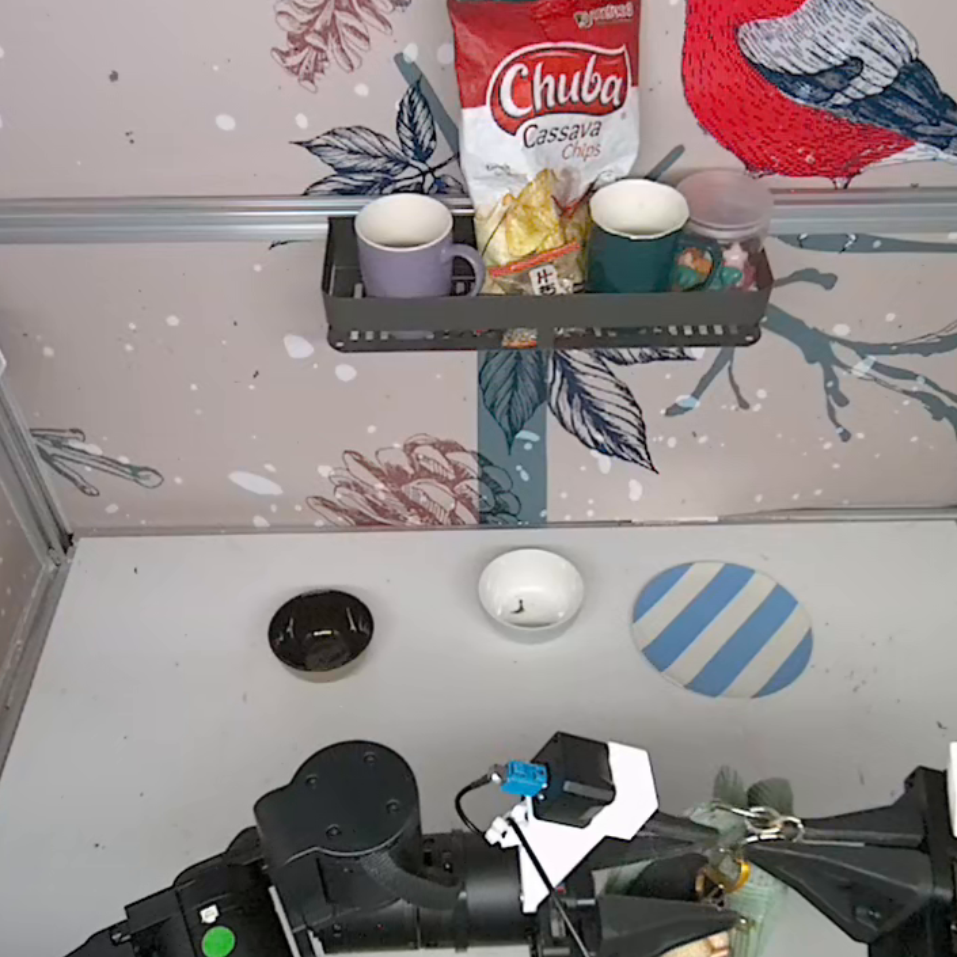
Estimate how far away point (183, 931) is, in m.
0.46
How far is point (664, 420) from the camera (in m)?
1.20
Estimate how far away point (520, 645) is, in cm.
109.3
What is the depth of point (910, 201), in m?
0.96
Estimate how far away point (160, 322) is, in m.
1.07
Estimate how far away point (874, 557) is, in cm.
120.6
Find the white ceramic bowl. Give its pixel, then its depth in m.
(531, 595), 1.137 m
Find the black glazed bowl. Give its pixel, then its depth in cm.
(321, 635), 108.3 cm
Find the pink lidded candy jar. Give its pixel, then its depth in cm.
(729, 204), 86.2 cm
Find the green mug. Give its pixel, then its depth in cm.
(635, 236), 80.9 cm
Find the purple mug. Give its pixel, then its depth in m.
(406, 250), 0.821 m
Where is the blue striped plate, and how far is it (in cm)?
(720, 629), 112.5 cm
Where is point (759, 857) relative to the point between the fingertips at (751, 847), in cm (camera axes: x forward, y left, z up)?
-0.3, -0.3, -0.4
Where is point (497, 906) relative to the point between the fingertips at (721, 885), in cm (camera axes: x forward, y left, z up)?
-3.3, 11.5, 0.0
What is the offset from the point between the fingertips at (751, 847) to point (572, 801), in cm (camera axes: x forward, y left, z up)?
-7.4, 9.6, 3.7
